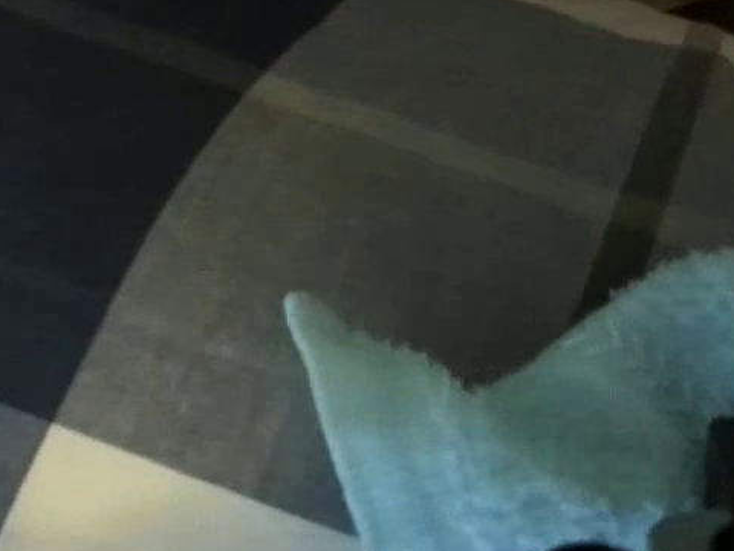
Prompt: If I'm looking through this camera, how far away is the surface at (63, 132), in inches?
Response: around 8.4 in

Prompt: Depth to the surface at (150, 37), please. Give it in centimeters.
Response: around 22.5 cm

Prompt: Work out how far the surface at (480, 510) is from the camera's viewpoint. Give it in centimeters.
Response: around 16.3 cm

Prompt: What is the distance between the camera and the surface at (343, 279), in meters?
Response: around 0.199 m

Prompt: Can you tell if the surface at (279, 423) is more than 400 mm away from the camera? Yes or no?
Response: no

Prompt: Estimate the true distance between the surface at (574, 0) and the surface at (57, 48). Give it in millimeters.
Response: around 103 mm

